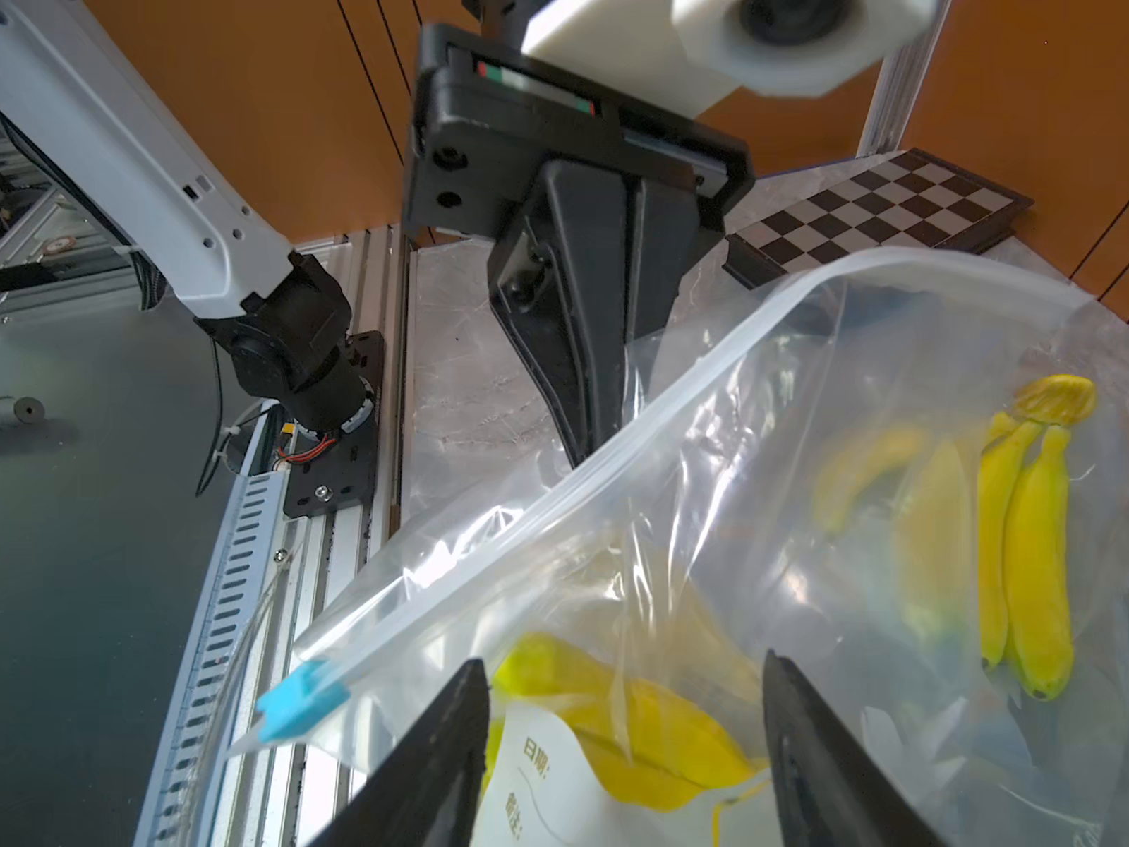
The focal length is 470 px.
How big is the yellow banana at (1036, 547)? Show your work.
Real size ~ 14.7 cm
Edge pixels: (1035, 460), (1039, 699)
Apparent size = sqrt((1039 - 1035)**2 + (699 - 460)**2) = 239 px
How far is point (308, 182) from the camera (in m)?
0.60
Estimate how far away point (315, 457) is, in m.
0.42
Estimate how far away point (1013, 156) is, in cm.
56.9
